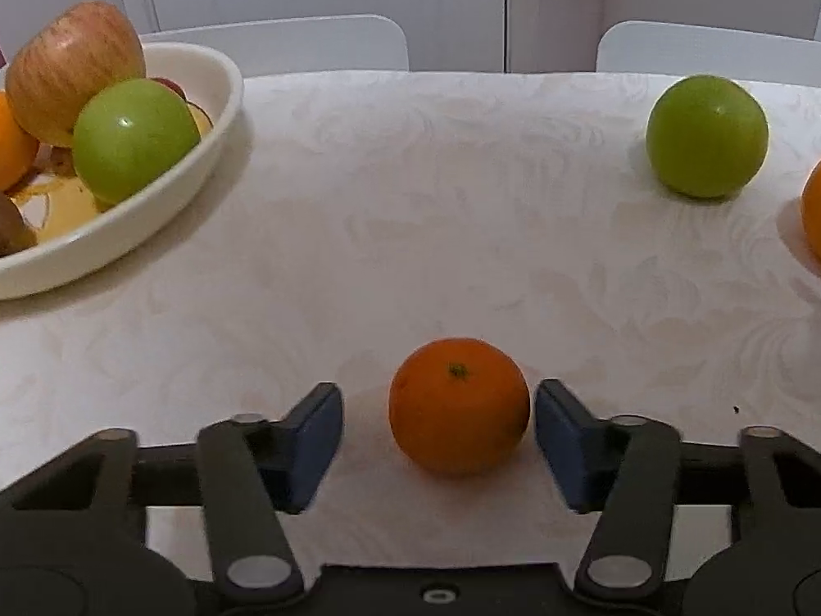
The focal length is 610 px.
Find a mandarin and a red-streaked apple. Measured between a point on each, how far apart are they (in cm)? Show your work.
Mandarin: pixel (459, 405), depth ≈ 14.3 cm
Red-streaked apple: pixel (76, 71), depth ≈ 21.8 cm
Gap across the image ≈ 19.6 cm
Depth gap = 21.8 - 14.3 = 7.5 cm
Straight-line distance = √(gap across the image² + depth gap²) = √(19.6² + 7.5²) = 21.0 cm
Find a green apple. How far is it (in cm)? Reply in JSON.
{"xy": [138, 149], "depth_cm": 21.2}
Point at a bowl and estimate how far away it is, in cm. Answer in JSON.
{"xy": [64, 264], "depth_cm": 19.2}
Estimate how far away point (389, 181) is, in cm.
25.8
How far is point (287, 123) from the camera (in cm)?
30.0
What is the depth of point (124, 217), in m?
0.198
